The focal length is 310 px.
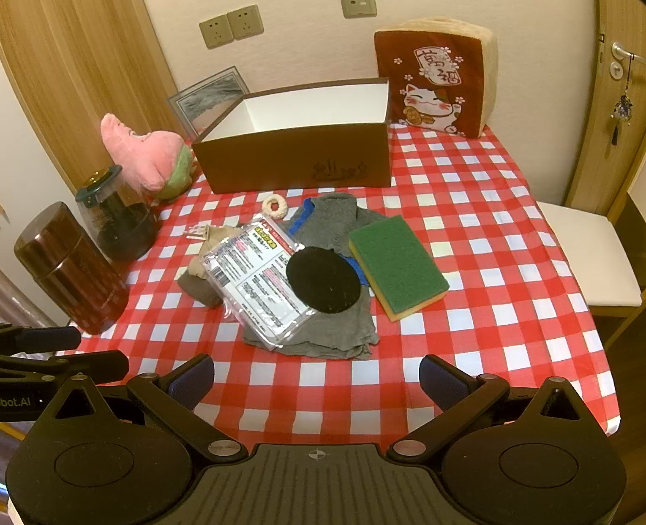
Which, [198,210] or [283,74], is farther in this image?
[283,74]

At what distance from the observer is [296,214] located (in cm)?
42.0

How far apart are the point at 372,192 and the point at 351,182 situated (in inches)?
1.58

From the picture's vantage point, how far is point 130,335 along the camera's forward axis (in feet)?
1.27

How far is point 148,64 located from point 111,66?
6.03 inches

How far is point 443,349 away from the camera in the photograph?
30.1cm

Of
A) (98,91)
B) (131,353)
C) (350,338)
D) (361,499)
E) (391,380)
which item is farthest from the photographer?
(98,91)

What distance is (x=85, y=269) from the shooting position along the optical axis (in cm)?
35.2

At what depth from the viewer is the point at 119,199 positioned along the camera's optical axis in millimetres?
441

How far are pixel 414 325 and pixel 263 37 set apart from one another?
798mm

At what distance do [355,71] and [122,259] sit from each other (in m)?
0.72

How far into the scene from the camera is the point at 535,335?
0.28 metres

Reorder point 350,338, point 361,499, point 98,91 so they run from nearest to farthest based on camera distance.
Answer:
point 361,499, point 350,338, point 98,91

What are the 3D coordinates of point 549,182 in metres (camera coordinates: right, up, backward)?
(0.812, 0.300, -0.897)

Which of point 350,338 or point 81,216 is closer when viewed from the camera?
point 350,338

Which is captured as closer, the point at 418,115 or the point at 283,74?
the point at 418,115

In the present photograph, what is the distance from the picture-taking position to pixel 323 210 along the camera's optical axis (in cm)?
39.8

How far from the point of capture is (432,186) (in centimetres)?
48.6

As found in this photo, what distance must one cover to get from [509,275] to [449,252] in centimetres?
8.5

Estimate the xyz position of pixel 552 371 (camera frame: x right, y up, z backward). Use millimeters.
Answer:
(240, -108, -249)

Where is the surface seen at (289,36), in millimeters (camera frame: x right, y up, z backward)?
(-84, 600, -674)

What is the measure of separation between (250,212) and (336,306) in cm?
26.7

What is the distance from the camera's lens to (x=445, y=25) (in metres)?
0.47
